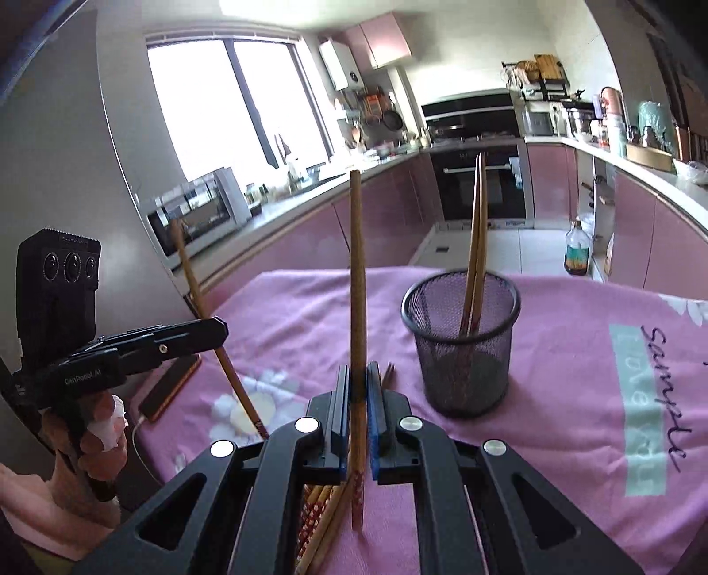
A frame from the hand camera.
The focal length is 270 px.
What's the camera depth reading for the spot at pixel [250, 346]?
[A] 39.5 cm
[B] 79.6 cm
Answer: A
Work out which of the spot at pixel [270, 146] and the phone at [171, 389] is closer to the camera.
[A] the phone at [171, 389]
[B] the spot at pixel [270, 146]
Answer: A
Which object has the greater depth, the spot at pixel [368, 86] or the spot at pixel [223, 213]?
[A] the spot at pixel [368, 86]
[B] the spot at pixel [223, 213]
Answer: A
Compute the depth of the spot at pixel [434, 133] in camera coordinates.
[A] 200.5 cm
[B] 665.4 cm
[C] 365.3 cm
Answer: A
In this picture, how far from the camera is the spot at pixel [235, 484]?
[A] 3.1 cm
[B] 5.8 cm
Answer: B
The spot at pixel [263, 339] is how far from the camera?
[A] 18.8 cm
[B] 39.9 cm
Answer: B
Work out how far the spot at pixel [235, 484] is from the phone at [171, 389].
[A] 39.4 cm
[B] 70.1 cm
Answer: A
